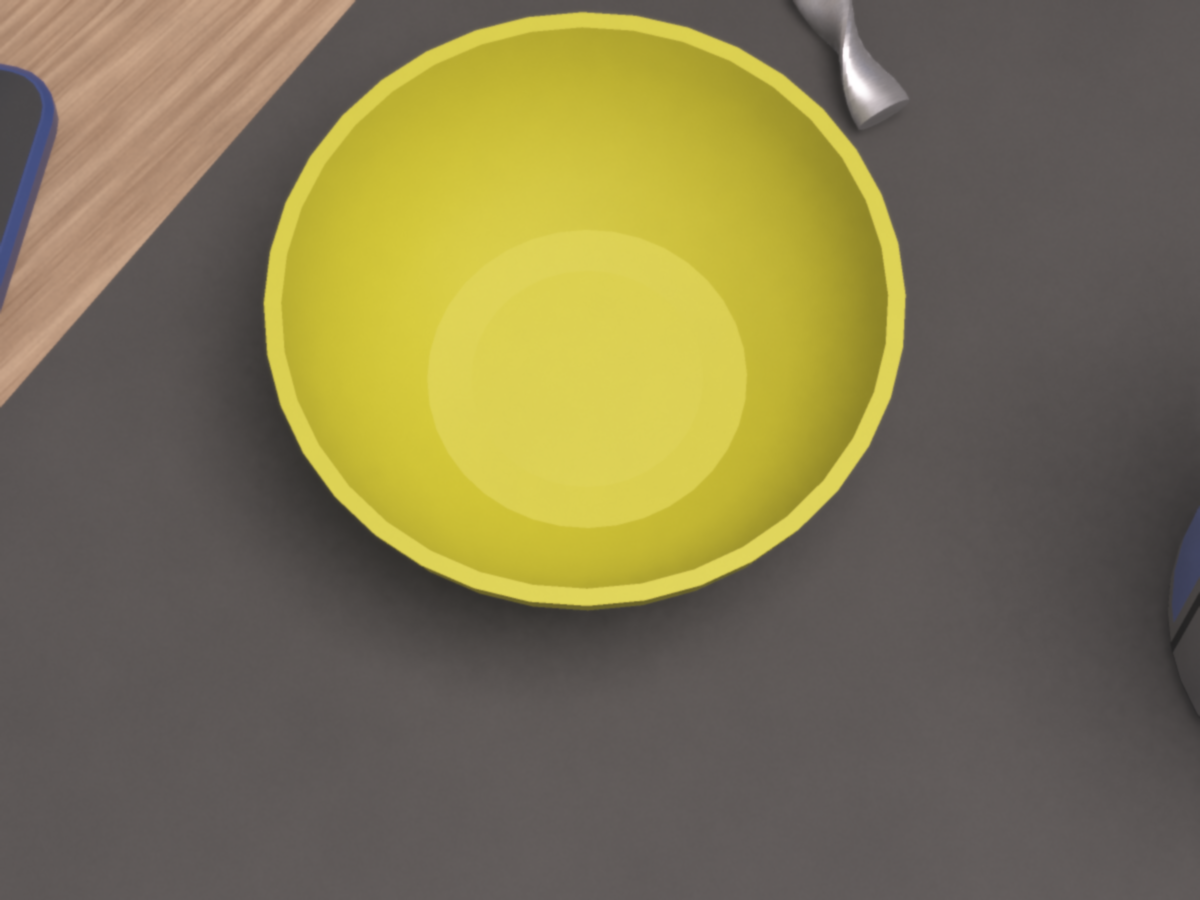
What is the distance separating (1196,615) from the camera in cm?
55.3

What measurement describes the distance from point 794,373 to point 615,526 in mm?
43

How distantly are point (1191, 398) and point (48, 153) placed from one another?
22.3cm

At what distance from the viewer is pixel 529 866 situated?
0.57 m

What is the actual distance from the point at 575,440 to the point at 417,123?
65 mm

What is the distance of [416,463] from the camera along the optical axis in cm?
58.4

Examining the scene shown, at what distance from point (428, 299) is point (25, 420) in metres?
0.08

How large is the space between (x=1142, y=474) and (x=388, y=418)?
14.0 cm

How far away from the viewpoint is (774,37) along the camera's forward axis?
62.4 centimetres

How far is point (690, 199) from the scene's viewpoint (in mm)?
600

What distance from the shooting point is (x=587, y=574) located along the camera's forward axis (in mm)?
570

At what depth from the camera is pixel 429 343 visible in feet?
1.96

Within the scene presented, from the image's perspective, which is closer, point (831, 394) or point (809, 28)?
point (831, 394)

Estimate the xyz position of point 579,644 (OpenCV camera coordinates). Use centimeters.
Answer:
(-0.4, 3.6, 58.3)

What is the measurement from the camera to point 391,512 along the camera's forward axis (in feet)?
1.85

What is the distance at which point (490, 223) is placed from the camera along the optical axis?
60.2 cm

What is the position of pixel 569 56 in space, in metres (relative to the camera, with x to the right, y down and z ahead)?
(-0.006, -0.072, 0.585)

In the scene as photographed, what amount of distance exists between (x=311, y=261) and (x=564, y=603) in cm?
8.2

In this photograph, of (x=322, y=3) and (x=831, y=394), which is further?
(x=322, y=3)

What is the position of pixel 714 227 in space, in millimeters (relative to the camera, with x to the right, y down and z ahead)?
(22, -42, 600)
